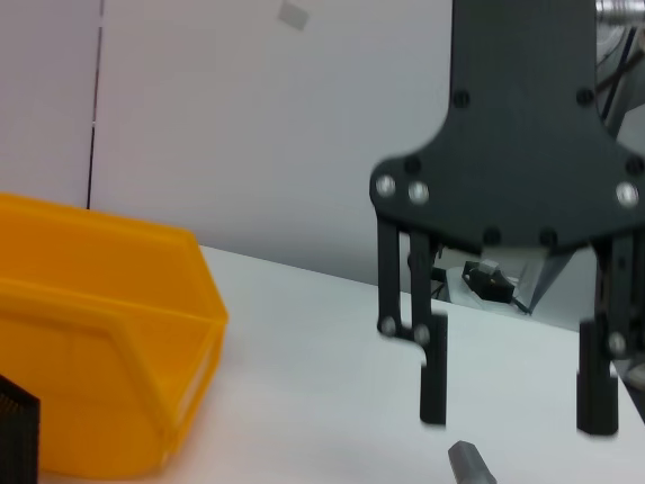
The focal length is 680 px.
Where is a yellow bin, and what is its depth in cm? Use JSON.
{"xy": [102, 350], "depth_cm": 35.9}
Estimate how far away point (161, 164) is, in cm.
78.3
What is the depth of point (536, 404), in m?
0.605
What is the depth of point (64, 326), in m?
0.354
